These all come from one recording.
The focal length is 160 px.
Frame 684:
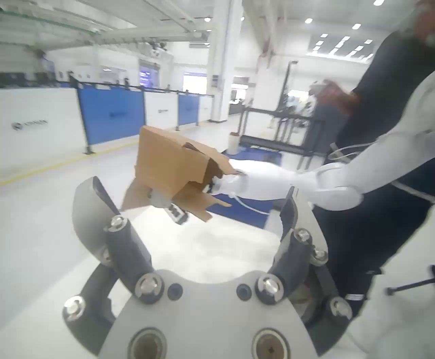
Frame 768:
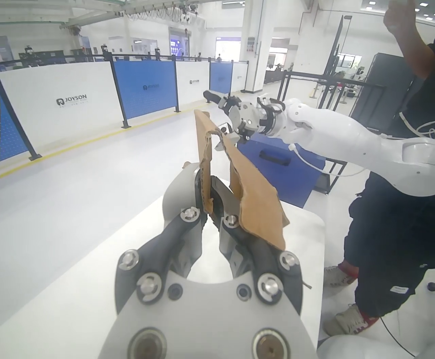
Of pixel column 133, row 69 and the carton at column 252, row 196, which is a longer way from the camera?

That would be pixel column 133, row 69.

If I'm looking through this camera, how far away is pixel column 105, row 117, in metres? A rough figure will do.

Somewhere near 2.7 m.

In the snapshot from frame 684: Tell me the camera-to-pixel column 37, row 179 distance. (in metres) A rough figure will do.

Roughly 2.0 m from the viewpoint.

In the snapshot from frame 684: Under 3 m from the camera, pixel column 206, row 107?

No

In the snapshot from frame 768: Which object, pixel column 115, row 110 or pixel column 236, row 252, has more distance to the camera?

Pixel column 115, row 110 sits farther back.

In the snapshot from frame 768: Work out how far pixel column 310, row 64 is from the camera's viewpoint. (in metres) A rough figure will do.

It's about 5.2 m away.

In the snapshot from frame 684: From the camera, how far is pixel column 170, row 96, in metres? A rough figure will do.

Roughly 4.4 m.

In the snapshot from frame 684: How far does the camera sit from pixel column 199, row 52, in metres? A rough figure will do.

Close to 6.2 m.

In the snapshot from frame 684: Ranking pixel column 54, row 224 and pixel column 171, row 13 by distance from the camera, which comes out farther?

Pixel column 171, row 13 is further away.

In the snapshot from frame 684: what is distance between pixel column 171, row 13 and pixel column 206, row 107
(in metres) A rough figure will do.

It comes to 3.0 m.

